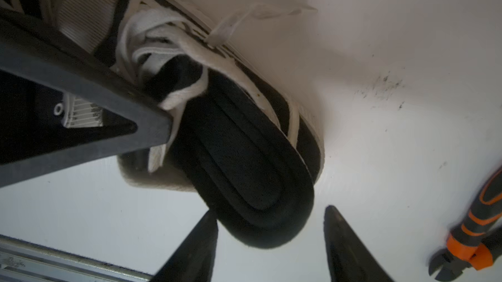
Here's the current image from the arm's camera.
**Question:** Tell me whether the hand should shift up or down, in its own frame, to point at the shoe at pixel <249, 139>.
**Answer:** In the end effector's frame, pointing straight at the shoe at pixel <249, 139> requires the gripper to move up.

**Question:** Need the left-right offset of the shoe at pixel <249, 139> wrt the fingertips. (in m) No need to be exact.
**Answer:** In the left-right direction, the shoe at pixel <249, 139> is displaced from the claw by 0.01m left.

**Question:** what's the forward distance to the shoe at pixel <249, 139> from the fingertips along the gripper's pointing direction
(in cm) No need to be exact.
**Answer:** To be level with the shoe at pixel <249, 139>, the gripper must still advance 4cm.

